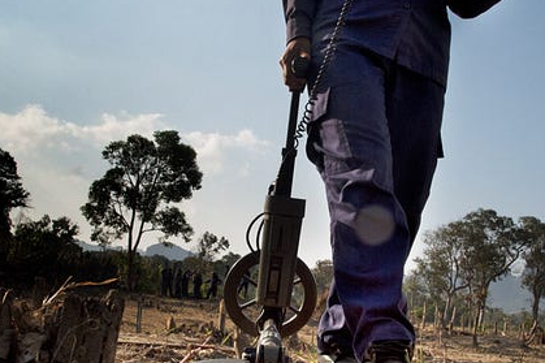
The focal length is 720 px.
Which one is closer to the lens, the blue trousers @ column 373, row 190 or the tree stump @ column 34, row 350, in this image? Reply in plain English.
Between the blue trousers @ column 373, row 190 and the tree stump @ column 34, row 350, the lens is nearest to the tree stump.
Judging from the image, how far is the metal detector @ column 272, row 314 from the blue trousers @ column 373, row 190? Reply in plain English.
The metal detector @ column 272, row 314 and the blue trousers @ column 373, row 190 are 38 cm apart.
